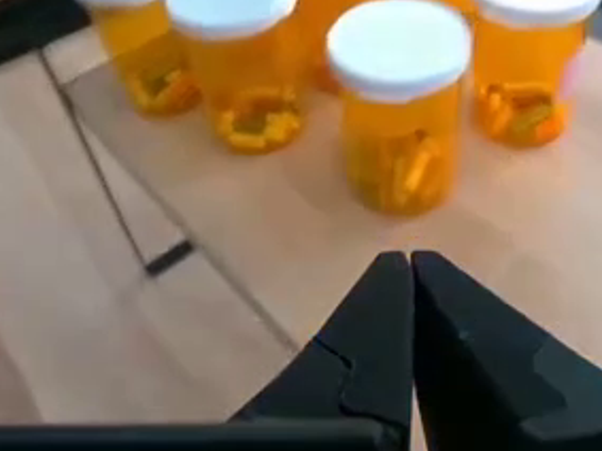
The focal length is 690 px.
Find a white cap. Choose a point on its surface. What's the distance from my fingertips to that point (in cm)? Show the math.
Where the fingertips would meet: pixel (418, 276), depth ≈ 10.9 cm
White cap: pixel (403, 35), depth ≈ 21.9 cm
Forward = object depth - fingertip depth = 21.9 - 10.9 = 11.0 cm
Right of the fingertips ≈ 0.6 cm
Down from the fingertips ≈ -5.8 cm
Distance = √(forward² + right² + down²) = √(11.0² + 0.6² + (-5.8)²) = 12.4 cm
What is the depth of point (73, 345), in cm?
39.2
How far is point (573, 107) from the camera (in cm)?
27.5
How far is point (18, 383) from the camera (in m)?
0.377
